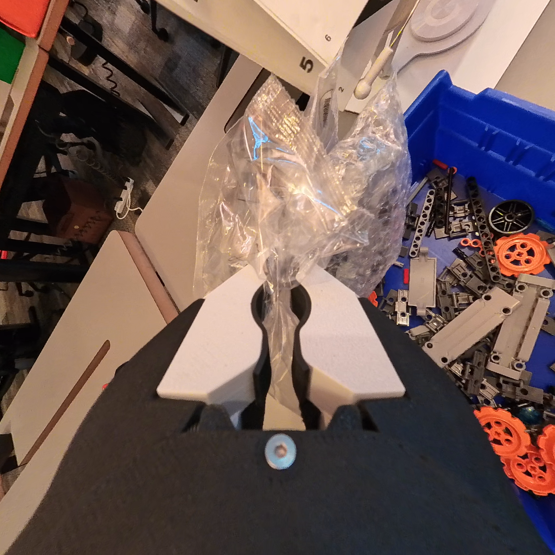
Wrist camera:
Which object, the white numbered board located at [275, 13] or the blue bin located at [491, 144], has more distance to the camera? Reply in plain English. -> The blue bin, I'd say.
I'd like to know the distance between the blue bin located at [491, 144] and the white numbered board located at [275, 13]. I need it in centimetres. A rough figure will do. Reply in plain English. -> About 18 cm, straight-line.
between the spot at [195, 396] and the spot at [67, 143] which is further from camera
Reply in plain English. -> The spot at [67, 143] is the more distant one.
Range to the spot at [225, 229] (centimetres)? A rough figure will do. Reply in plain English. -> Somewhere near 13 cm.
